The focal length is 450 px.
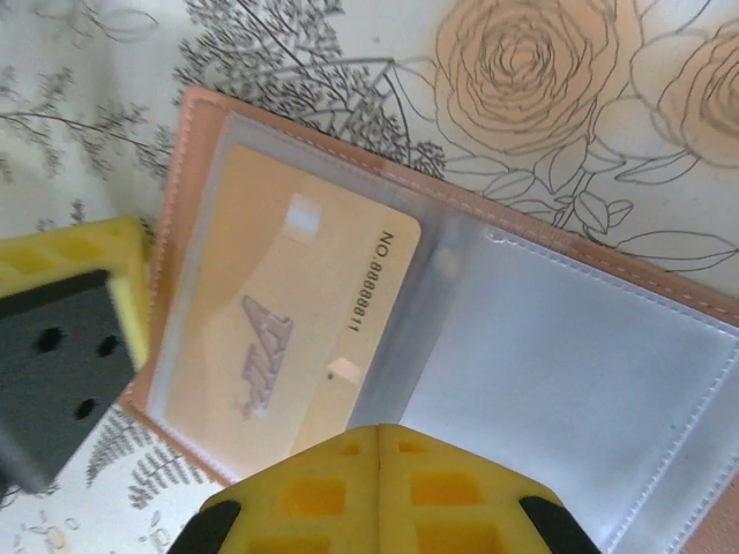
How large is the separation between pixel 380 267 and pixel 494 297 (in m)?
0.028

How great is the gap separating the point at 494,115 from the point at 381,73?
2.8cm

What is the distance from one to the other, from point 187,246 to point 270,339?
37 mm

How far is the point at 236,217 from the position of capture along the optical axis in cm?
12.4

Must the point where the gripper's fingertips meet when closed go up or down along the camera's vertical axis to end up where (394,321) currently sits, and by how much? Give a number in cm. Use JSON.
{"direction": "up", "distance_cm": 2.5}

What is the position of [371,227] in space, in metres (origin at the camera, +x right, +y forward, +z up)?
(0.000, 0.110, 0.012)

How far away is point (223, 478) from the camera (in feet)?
0.455

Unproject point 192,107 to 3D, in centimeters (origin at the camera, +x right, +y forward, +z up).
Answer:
(-5.0, 12.4, 4.7)

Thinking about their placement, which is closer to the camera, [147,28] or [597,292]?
[597,292]

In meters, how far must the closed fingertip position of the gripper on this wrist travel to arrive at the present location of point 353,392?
0.026

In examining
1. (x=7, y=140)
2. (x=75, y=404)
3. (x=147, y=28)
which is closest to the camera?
(x=75, y=404)

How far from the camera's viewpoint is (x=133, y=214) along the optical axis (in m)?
0.137

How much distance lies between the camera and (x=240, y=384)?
0.131 m

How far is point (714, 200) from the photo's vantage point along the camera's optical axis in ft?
0.279

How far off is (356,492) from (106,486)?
0.453 feet

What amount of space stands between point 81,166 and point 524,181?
134 mm

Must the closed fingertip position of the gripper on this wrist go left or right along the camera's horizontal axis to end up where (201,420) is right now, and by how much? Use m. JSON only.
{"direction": "left", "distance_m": 0.054}

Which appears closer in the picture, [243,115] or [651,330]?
[651,330]

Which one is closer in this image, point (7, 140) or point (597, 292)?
point (597, 292)

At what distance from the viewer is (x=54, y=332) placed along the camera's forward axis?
92 mm

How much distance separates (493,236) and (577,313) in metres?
0.024

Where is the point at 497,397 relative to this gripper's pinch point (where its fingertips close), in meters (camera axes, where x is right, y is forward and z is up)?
(0.028, 0.011, 0.007)

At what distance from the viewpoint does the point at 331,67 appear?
108 millimetres

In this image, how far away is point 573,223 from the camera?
9.4 cm

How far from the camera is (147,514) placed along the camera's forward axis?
15.4cm

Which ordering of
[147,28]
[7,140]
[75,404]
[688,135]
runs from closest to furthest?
[688,135] < [75,404] < [147,28] < [7,140]

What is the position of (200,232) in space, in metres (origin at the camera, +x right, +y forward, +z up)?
(-0.049, 0.129, 0.013)
